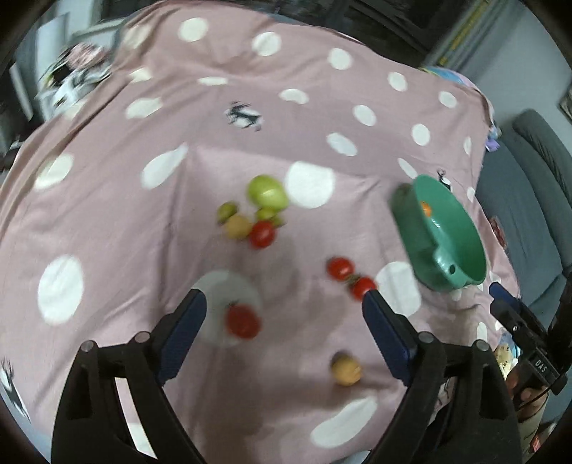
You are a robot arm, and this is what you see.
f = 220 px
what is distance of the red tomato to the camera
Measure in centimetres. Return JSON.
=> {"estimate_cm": 16.3}
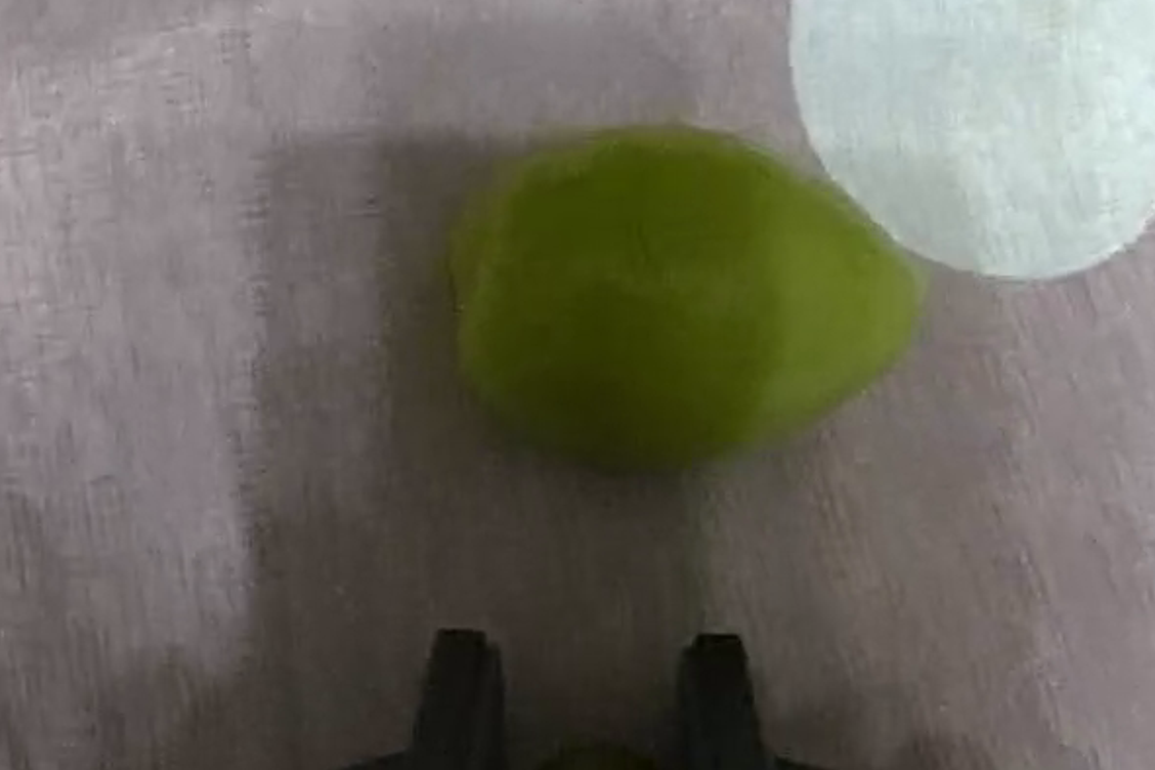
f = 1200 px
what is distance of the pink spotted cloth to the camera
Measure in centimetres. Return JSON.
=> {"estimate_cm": 12.7}
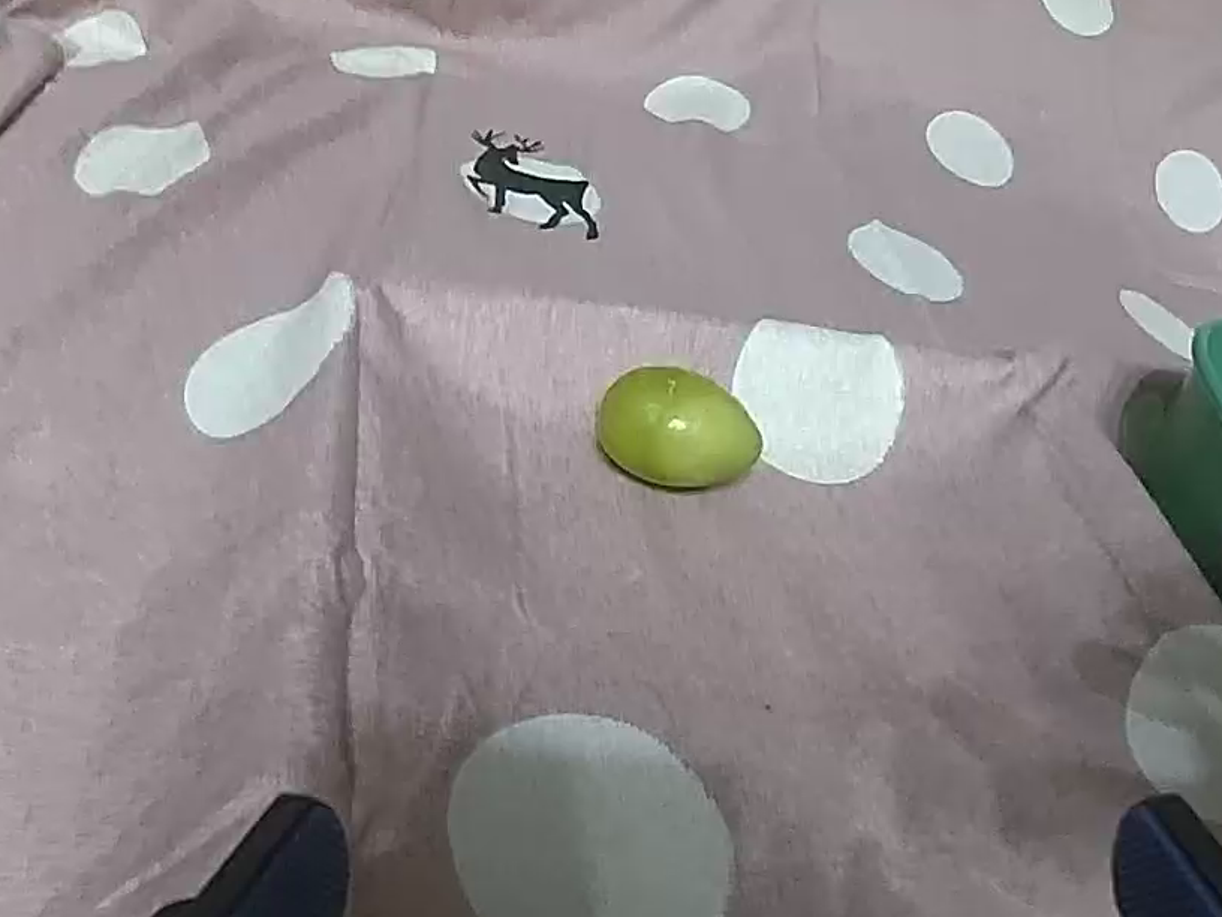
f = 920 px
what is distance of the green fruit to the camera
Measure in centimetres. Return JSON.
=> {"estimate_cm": 27.1}
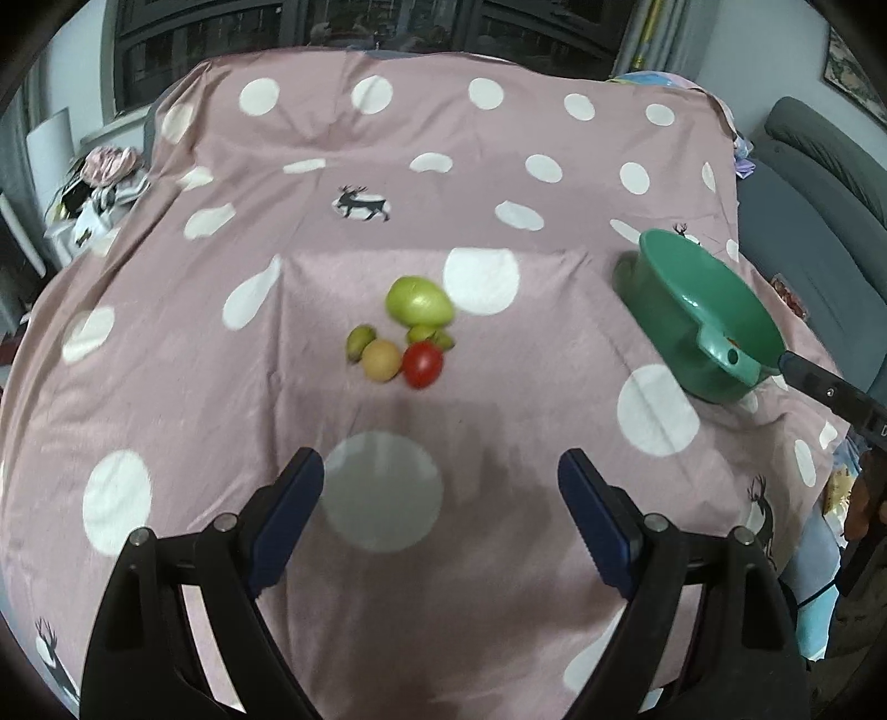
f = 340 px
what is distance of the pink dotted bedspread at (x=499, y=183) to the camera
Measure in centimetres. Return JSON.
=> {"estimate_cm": 45.5}
